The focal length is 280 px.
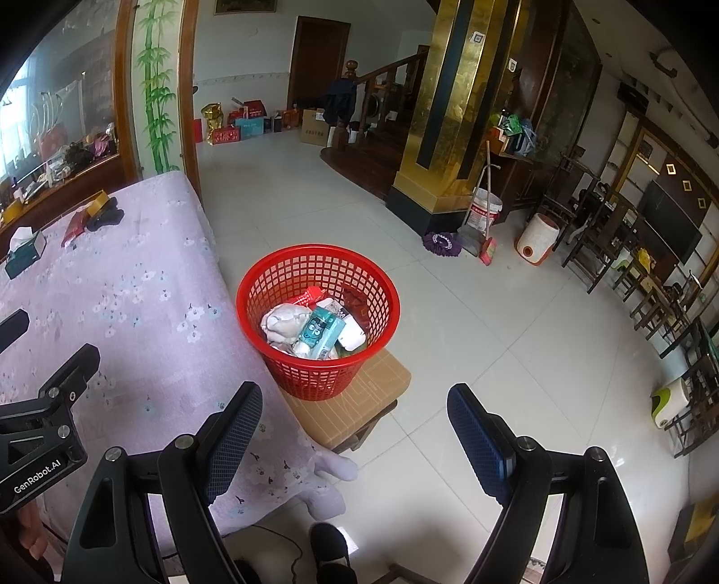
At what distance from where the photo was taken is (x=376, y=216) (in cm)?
204.2

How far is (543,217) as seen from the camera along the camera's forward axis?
1.863m

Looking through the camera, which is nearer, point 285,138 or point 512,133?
point 512,133

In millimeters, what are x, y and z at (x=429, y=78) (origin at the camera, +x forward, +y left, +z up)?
(1285, -496, 1530)

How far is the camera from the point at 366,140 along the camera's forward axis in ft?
8.680

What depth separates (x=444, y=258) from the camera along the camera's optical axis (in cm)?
181.5

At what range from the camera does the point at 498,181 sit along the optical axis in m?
1.922

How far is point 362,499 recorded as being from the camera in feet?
2.684

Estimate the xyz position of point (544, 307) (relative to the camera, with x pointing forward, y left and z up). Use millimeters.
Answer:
(1672, -1391, 23)

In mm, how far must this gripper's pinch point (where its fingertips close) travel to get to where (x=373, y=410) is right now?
349

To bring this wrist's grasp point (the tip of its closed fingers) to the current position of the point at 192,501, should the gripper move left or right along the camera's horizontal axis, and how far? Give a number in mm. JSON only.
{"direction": "left", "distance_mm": 41}

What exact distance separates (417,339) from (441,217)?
1054 mm

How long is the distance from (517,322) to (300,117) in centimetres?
428.6

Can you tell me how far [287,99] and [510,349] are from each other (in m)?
4.713

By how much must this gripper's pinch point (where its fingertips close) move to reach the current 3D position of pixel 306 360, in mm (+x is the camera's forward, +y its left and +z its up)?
(153, 51, -16)

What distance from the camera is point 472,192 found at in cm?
187.5

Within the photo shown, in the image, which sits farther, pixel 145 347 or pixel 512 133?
pixel 512 133

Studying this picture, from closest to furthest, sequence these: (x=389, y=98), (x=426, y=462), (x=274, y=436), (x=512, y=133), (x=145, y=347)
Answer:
(x=274, y=436) < (x=145, y=347) < (x=426, y=462) < (x=512, y=133) < (x=389, y=98)

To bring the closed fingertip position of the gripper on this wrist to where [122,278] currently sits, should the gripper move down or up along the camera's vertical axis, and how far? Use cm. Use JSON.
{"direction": "up", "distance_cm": 9.2}

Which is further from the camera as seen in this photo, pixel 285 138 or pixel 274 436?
pixel 285 138

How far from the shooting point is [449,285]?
163.6 centimetres

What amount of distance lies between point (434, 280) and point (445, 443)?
0.982 meters

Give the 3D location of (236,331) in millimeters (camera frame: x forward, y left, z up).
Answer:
(319, 145, -26)

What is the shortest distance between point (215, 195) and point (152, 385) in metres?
2.293

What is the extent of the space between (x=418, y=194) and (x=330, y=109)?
154.0 centimetres

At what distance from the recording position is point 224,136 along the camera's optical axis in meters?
3.045

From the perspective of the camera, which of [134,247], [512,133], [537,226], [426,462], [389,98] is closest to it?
[134,247]
